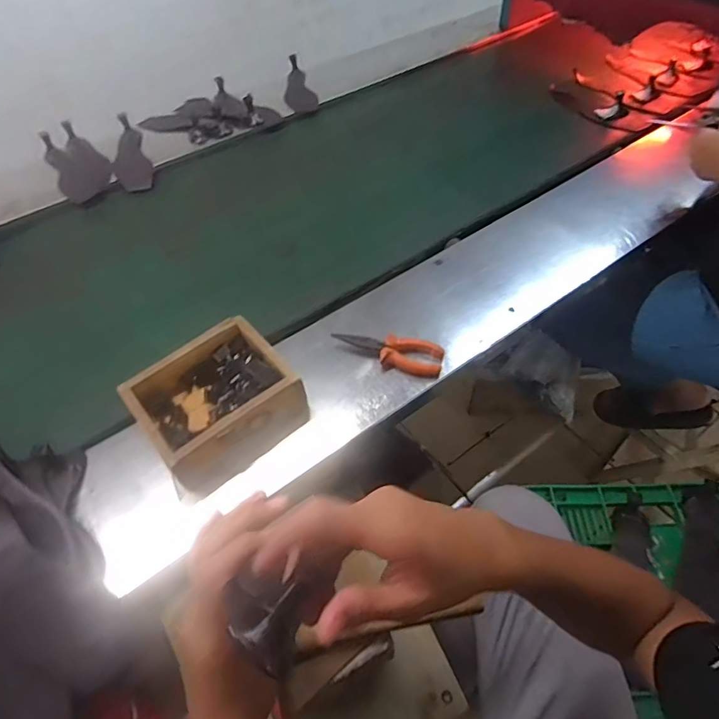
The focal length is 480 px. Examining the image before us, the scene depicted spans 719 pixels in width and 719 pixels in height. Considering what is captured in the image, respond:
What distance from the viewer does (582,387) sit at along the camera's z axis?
1336mm

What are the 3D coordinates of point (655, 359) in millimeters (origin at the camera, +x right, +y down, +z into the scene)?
(545, 1, 885)

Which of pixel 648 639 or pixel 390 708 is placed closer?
pixel 648 639

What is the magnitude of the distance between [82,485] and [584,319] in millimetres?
859

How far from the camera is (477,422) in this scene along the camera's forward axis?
4.989 ft

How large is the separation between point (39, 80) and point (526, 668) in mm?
1978

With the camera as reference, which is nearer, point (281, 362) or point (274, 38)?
point (281, 362)

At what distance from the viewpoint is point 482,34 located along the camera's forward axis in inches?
54.14

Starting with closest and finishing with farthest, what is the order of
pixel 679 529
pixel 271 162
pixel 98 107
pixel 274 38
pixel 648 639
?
pixel 648 639, pixel 679 529, pixel 271 162, pixel 98 107, pixel 274 38

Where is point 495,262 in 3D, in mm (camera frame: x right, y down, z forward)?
(222, -158, 784)

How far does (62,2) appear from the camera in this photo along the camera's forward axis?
145.6 cm

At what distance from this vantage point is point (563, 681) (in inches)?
19.17

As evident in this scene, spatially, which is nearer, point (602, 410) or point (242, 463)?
point (242, 463)

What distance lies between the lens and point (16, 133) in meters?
1.550

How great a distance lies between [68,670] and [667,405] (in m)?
1.184

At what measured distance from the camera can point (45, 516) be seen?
1.692ft

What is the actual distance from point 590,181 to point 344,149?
2.019ft

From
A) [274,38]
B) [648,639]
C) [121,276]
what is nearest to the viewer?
[648,639]

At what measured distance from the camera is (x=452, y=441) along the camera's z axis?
156.9 cm

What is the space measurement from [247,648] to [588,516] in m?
0.669

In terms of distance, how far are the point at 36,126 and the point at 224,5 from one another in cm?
77.6

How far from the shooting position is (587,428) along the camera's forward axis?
1.402 metres

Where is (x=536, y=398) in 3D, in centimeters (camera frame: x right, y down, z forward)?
(48.8, 10.8, 132.4)
